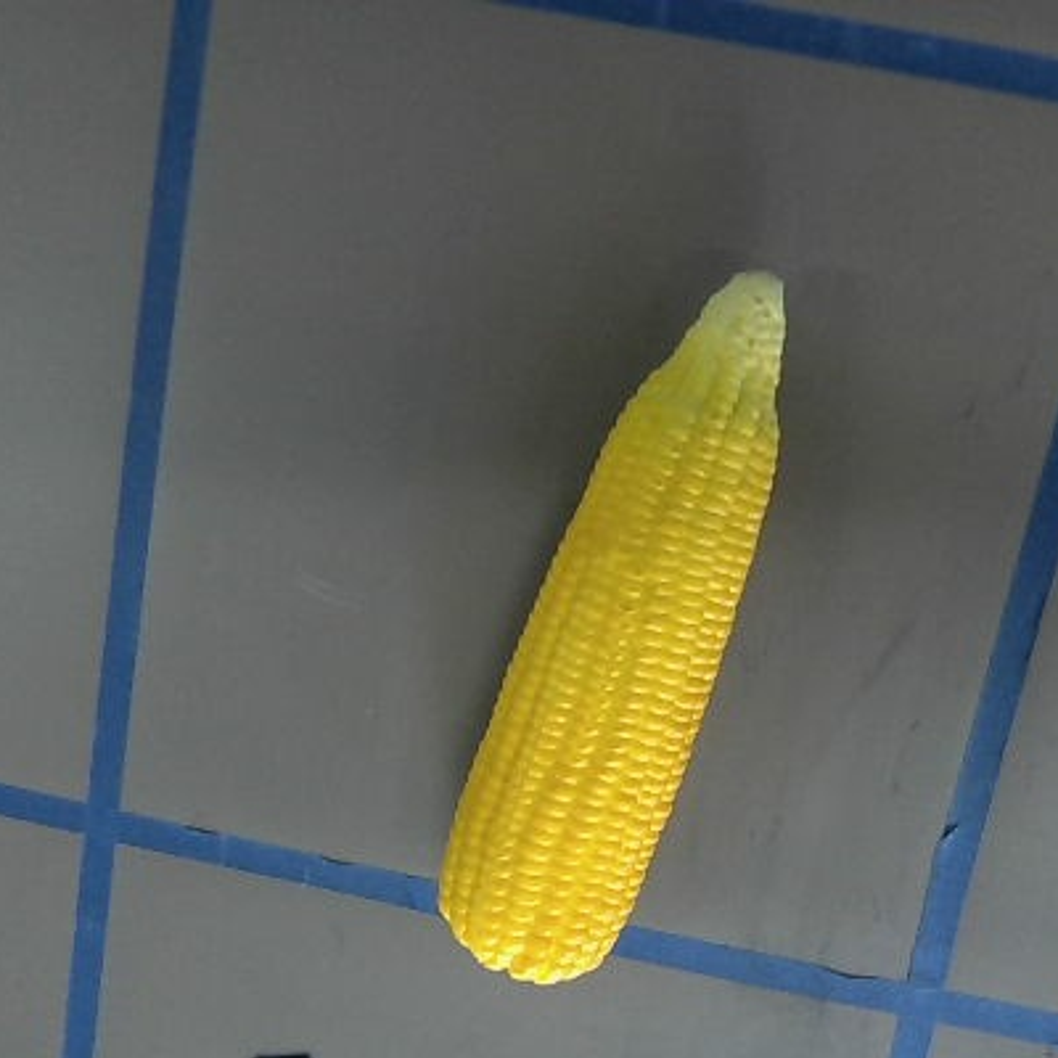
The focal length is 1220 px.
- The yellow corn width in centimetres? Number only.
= 4.6
